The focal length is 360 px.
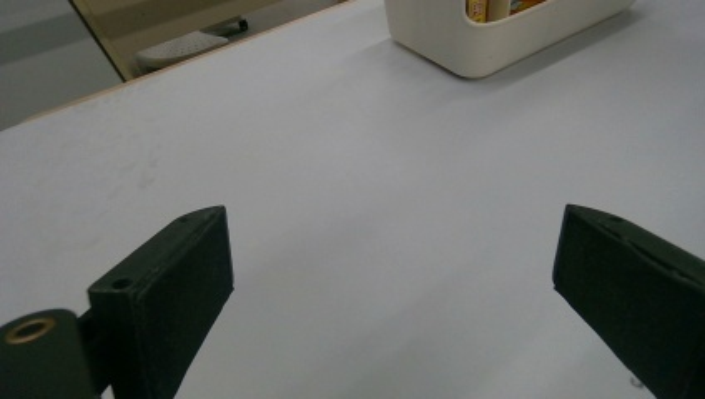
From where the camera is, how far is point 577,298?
8.8cm

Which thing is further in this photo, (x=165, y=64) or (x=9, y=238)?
(x=165, y=64)

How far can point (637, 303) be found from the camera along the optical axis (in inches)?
2.78

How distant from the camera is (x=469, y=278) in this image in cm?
18.0

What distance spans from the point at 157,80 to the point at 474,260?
1.205 feet

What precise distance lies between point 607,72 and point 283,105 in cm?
26.3

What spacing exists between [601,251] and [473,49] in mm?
234

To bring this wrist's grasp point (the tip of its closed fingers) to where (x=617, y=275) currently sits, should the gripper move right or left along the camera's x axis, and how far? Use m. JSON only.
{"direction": "right", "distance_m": 0.046}

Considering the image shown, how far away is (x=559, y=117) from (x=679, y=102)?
79 mm

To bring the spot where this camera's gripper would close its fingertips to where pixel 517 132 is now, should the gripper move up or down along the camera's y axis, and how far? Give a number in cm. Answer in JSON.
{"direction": "up", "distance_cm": 5.4}

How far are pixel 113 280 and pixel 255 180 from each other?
195 mm

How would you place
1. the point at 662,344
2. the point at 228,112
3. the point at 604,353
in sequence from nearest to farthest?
the point at 662,344 < the point at 604,353 < the point at 228,112

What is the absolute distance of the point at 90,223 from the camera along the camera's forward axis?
0.247m

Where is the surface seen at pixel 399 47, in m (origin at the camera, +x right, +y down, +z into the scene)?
(0.046, -0.150, 0.355)

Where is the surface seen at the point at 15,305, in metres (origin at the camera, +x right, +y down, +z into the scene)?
(-0.196, 0.061, 0.208)

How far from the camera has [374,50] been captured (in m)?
0.359

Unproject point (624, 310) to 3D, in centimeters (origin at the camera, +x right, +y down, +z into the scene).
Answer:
(5.6, 2.3, 7.4)

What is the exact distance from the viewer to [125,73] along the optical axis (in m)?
1.207

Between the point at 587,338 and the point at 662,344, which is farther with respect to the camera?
the point at 587,338

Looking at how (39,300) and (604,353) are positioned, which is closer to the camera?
(604,353)

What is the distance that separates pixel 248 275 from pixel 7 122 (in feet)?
4.509

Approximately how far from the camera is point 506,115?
262 millimetres

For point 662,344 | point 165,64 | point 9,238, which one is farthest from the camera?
point 165,64

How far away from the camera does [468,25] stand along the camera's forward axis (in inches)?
10.19

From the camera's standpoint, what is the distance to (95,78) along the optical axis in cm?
116.4

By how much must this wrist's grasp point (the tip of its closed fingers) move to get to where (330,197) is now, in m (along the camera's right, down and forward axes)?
(-0.024, -0.009, 0.119)

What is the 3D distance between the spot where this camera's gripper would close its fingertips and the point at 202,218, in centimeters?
5.3
